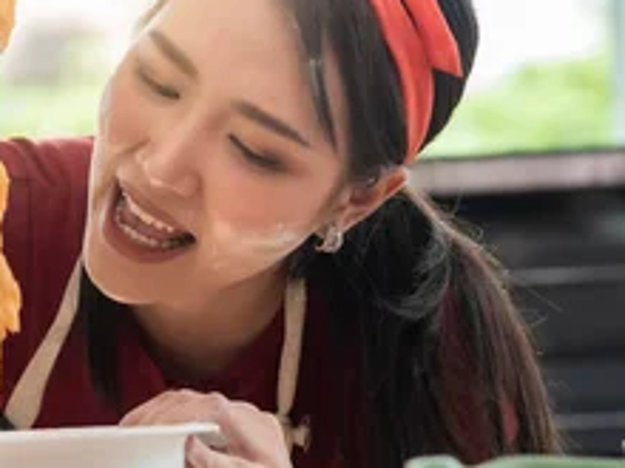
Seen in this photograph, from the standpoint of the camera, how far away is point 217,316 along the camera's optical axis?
1539 mm

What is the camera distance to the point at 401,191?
1.55 m

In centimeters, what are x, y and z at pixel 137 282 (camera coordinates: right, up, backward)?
(-12, -3, -138)

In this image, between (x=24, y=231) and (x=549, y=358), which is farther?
(x=549, y=358)

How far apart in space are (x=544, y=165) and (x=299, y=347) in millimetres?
1142

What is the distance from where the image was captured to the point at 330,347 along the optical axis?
1.55m

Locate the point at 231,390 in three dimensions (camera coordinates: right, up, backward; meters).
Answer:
(-0.06, -0.12, -1.53)

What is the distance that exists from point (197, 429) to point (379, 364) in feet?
1.76

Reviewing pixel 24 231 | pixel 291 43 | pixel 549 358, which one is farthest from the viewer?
pixel 549 358

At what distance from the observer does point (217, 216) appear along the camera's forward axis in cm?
134

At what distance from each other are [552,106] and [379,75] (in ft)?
8.80

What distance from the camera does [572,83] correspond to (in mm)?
3944

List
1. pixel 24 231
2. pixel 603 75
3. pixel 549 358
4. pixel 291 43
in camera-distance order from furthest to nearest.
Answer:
pixel 603 75 > pixel 549 358 > pixel 24 231 > pixel 291 43

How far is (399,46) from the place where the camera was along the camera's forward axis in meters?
1.34

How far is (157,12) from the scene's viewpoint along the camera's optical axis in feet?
4.50

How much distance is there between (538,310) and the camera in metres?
2.51

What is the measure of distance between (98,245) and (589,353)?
1252 millimetres

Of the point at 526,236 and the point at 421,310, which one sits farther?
the point at 526,236

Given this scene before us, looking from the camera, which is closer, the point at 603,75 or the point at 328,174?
the point at 328,174

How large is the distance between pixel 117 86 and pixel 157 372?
267 millimetres

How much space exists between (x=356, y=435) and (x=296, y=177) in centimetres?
26

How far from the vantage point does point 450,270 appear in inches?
60.4

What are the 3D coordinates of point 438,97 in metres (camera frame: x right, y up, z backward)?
(0.09, 0.09, -1.41)
